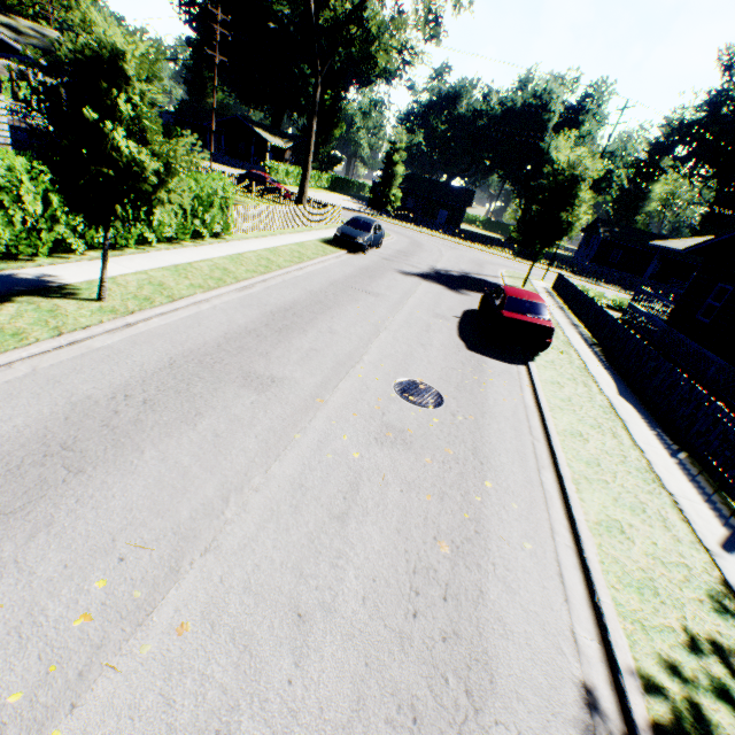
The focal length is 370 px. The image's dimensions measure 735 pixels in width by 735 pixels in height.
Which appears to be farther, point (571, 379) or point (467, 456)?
point (571, 379)

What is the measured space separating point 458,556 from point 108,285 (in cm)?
927

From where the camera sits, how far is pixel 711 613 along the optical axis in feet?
15.2

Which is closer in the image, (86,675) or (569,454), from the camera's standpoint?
(86,675)

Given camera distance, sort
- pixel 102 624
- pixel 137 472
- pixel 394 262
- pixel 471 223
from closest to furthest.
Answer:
pixel 102 624, pixel 137 472, pixel 394 262, pixel 471 223

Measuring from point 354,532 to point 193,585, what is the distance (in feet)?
5.88

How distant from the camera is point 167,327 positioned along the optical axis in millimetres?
7773

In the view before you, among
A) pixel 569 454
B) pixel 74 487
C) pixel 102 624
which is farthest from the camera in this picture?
pixel 569 454

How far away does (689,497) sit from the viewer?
6.87 metres

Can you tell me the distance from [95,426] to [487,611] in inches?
212

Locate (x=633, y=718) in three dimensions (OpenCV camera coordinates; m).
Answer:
(2.46, 3.24, 3.39)

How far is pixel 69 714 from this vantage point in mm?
2594

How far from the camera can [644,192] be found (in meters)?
68.2

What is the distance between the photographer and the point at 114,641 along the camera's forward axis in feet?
9.87

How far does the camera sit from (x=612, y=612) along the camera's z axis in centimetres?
430

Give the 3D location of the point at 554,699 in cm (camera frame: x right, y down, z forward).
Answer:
(175, 312, 345)

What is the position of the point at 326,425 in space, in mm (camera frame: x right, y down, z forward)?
(-687, 978, 6195)

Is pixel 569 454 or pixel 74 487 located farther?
pixel 569 454

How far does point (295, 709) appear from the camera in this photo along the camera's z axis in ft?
9.59

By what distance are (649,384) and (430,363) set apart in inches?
278

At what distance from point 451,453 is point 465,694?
3.45 m

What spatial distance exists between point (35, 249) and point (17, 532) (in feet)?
30.5

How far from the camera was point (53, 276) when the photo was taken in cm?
831
